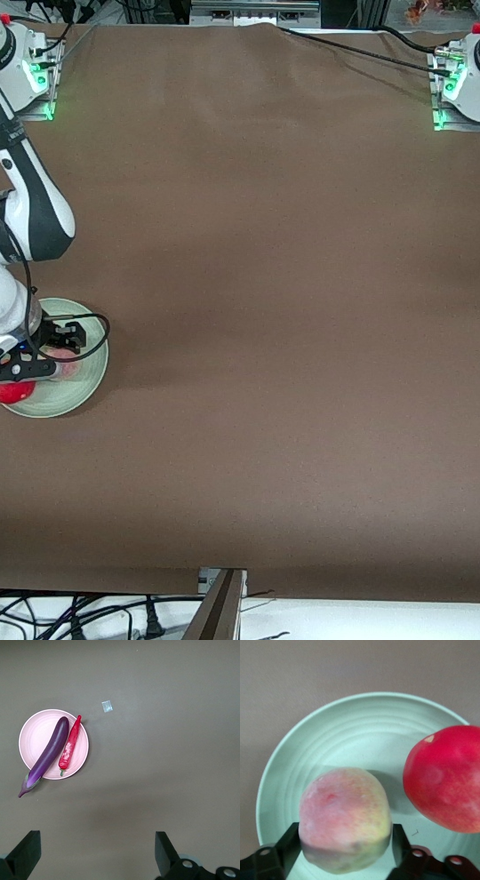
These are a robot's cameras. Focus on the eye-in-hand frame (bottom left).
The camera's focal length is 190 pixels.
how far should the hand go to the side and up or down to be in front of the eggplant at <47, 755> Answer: 162 mm to the left; 49 mm up
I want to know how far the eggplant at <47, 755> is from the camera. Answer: 526 mm
